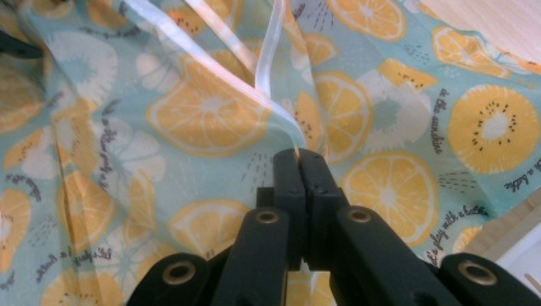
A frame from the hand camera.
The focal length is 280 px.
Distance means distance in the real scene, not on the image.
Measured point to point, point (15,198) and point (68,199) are 0.030 metres apart.
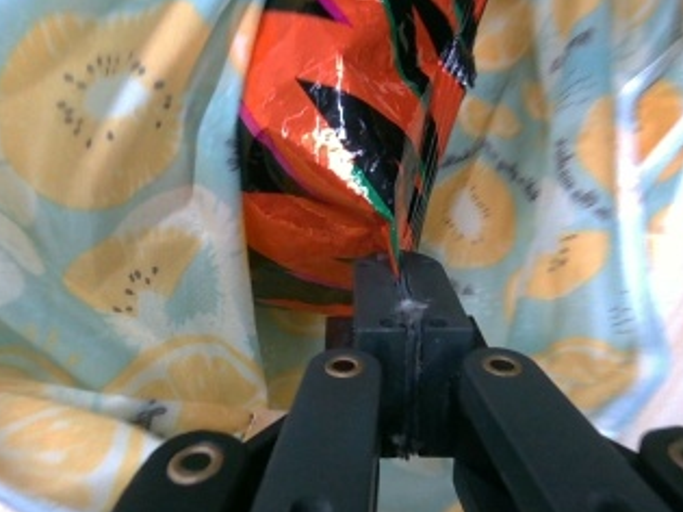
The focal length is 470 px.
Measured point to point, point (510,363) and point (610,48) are 0.205 metres apart.
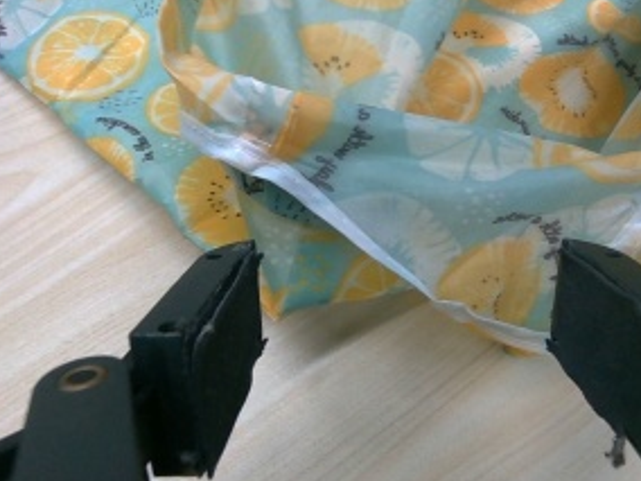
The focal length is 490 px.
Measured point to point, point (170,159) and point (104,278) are 0.049 metres apart.
